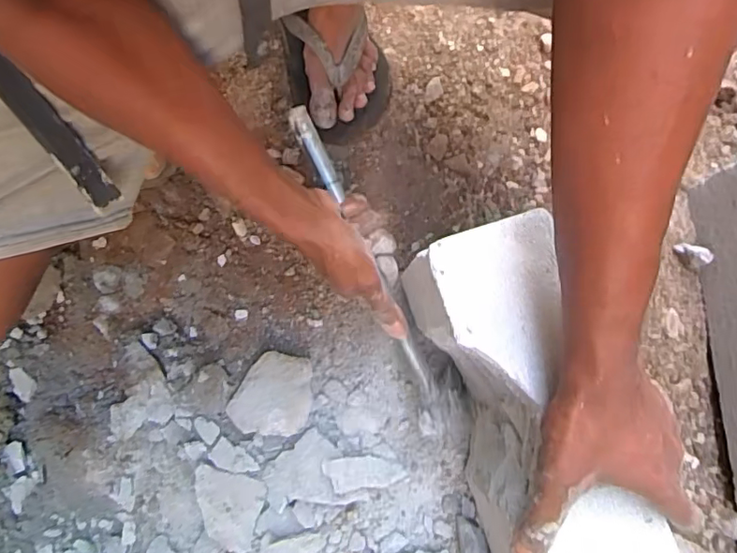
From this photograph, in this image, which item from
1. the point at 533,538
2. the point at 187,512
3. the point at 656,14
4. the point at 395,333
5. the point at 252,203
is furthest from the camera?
the point at 187,512

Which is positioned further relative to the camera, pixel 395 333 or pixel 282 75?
pixel 282 75

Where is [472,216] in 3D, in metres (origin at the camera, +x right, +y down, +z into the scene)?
(0.112, -0.066, 0.629)

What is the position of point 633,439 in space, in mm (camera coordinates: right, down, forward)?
(168, 104, 376)

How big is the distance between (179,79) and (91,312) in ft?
1.18

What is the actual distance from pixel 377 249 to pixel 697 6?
309mm

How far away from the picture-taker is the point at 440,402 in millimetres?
536

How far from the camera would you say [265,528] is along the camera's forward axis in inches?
22.64

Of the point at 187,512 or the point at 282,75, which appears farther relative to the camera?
the point at 282,75

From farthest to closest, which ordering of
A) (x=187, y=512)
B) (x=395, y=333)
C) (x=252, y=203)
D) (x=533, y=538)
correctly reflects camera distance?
(x=187, y=512) → (x=395, y=333) → (x=252, y=203) → (x=533, y=538)

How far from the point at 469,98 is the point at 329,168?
23.3 centimetres

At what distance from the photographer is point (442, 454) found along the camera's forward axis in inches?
23.19

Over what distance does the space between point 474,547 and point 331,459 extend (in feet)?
0.52

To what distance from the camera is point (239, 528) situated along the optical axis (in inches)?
22.29

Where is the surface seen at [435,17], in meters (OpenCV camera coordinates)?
(0.078, -0.306, 0.676)

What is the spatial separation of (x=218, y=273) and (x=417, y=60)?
0.34 metres

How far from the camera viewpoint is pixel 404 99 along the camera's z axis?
65.3 centimetres

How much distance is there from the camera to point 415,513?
58.5 cm

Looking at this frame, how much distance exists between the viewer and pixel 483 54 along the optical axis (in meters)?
0.67

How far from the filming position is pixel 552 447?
0.38 metres

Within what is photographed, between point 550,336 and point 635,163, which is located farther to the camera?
point 550,336

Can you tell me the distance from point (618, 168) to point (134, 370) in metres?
0.51

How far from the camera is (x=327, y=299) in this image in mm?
623
